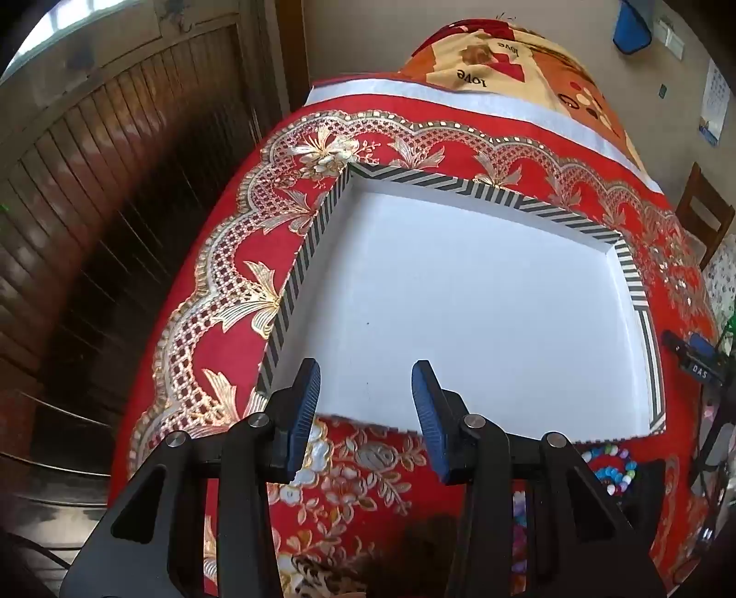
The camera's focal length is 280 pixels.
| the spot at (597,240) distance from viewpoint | 0.244 metres. |
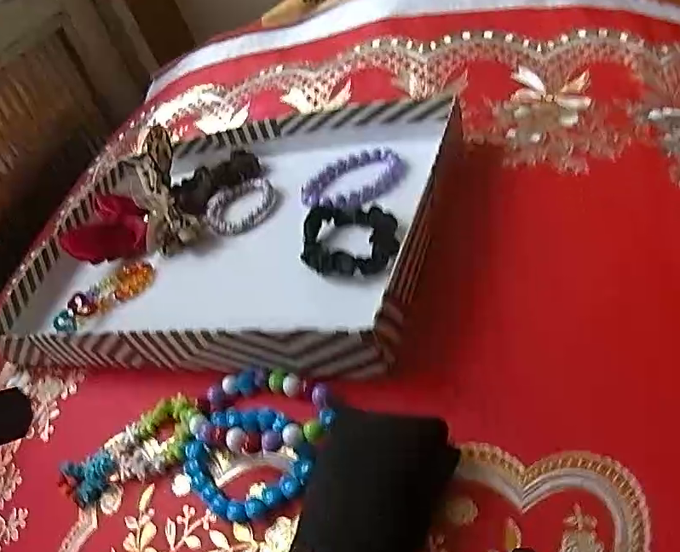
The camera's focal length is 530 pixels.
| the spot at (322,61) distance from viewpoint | 0.519 metres. |
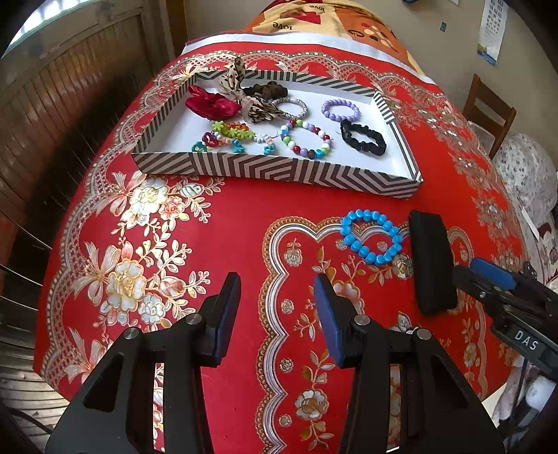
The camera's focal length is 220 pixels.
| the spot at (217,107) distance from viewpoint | 0.259 metres. |
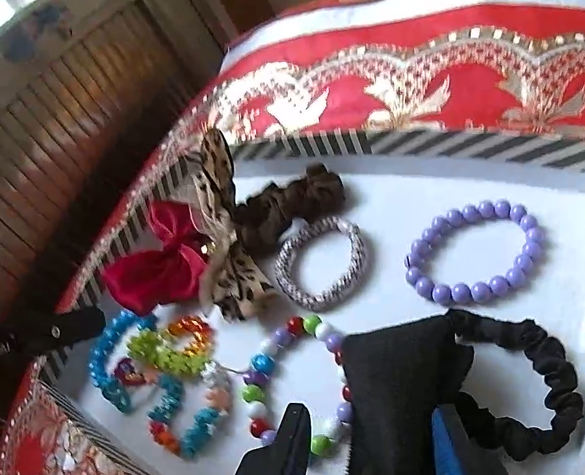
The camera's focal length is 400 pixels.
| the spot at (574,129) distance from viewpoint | 0.219 metres. |
